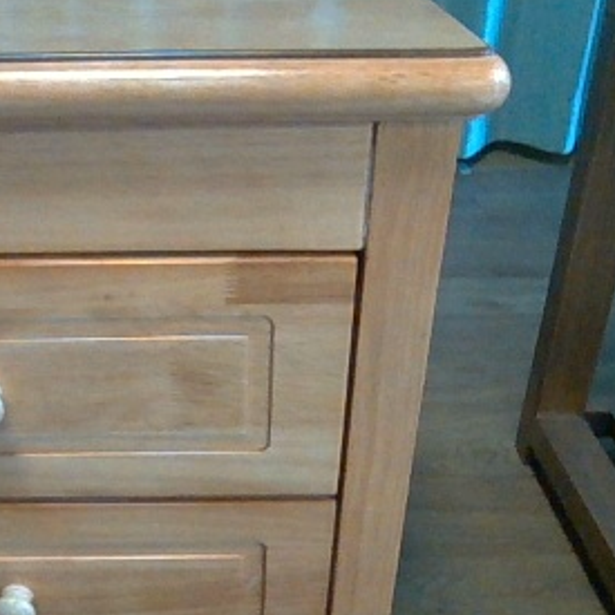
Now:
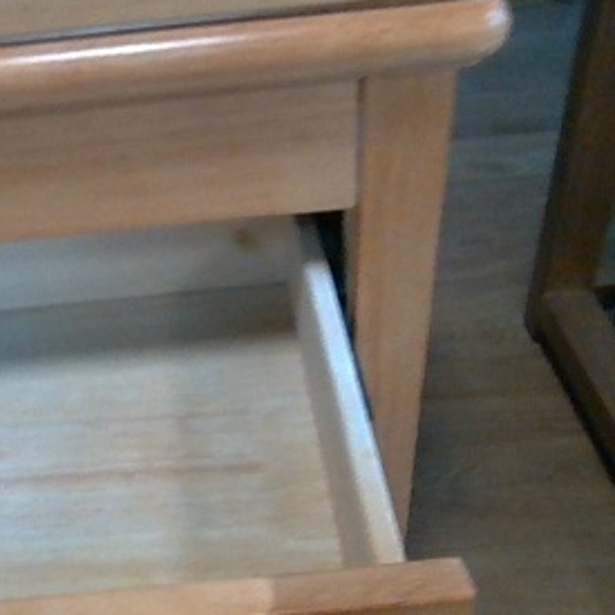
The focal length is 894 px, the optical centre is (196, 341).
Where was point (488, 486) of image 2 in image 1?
[475, 596]
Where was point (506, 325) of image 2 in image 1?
[498, 447]
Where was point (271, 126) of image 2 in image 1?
[291, 160]
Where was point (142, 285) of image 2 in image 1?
hidden
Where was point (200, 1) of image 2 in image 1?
[235, 42]
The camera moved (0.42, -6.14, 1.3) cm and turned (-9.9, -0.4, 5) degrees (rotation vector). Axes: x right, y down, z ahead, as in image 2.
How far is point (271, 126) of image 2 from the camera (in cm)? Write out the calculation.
Same point in image 1: (291, 160)
Lens distortion: small
Corrected for the turn = (291, 160) rotated by (9.9, 0.4, -5) degrees = (279, -17)
Disparity in y = -17 - 126 = -143 px
Pixels from centre = -17 - 341 = -358 px
Depth = (focal length * move down - pixels from centre * move ahead) / disparity = (894 * (-6.14) - (-358) * 1.3) / (-143) = (-5489.16 - (-465.4)) / (-143) = -5023.76 / (-143) = 35.1 cm
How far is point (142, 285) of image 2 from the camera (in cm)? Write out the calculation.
Same point in image 1: hidden, so can't triangulate
Depth ~ 51.8 cm
